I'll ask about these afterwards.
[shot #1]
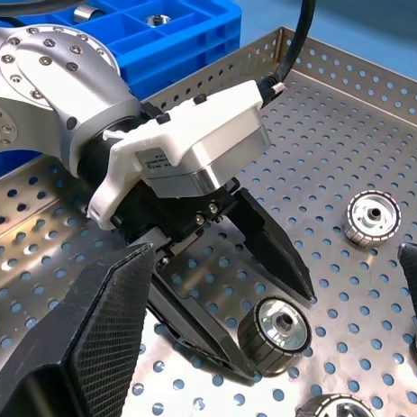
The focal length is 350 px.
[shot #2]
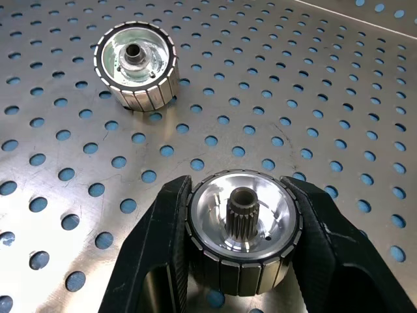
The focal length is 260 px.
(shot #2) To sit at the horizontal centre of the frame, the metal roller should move right.
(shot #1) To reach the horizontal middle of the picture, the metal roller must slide left.
